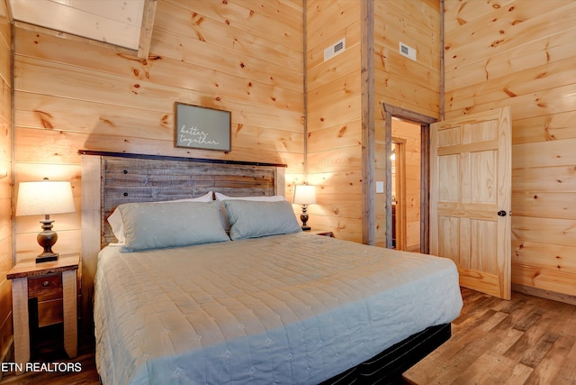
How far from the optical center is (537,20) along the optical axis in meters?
2.74

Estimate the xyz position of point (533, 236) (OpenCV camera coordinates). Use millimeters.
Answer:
(2464, 443, 2771)

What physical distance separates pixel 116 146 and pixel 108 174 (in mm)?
262

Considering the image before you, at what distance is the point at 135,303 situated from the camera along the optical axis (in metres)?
1.02

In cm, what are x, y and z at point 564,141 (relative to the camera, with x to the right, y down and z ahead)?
(257, -48, 256)

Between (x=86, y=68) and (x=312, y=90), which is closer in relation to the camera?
(x=86, y=68)

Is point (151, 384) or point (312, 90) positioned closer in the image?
point (151, 384)

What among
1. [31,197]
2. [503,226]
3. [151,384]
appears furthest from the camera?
[503,226]

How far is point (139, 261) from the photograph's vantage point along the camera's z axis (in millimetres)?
1624

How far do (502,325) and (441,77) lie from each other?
2.89 meters

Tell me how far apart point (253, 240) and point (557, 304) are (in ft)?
9.31

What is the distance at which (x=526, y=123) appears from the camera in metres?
2.81

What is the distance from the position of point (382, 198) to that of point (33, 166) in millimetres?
3006

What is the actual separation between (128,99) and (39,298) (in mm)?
1647

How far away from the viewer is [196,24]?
2775 millimetres

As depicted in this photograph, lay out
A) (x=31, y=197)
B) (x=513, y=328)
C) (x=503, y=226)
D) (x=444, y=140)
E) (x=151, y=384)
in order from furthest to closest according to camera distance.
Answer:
(x=444, y=140) → (x=503, y=226) → (x=513, y=328) → (x=31, y=197) → (x=151, y=384)

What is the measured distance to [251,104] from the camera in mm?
3125

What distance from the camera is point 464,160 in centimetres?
302

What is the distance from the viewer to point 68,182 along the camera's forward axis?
6.45 feet

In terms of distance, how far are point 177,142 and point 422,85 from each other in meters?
2.87

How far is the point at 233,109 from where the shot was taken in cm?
299

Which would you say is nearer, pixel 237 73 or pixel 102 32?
pixel 102 32

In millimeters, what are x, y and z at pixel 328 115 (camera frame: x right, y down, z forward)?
(476, -889, 3207)
